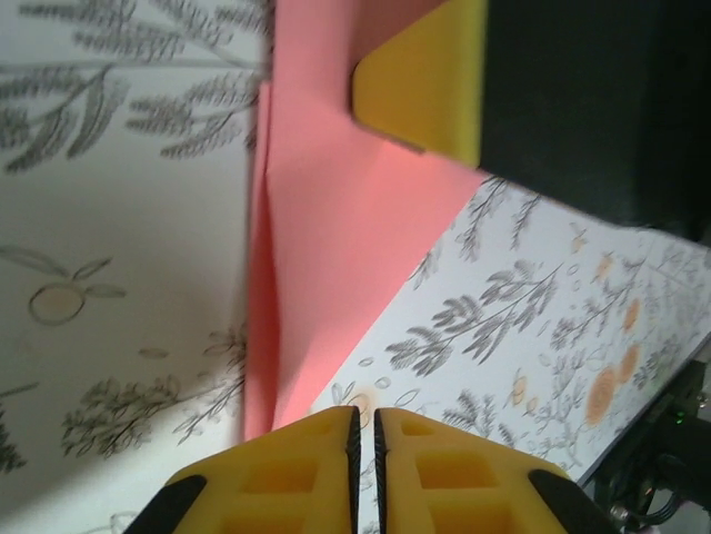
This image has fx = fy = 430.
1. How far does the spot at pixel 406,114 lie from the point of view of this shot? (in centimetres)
9.8 cm
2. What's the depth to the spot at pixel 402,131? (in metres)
0.099 m
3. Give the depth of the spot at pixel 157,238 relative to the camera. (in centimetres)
9.1 cm
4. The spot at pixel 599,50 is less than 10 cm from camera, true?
Yep
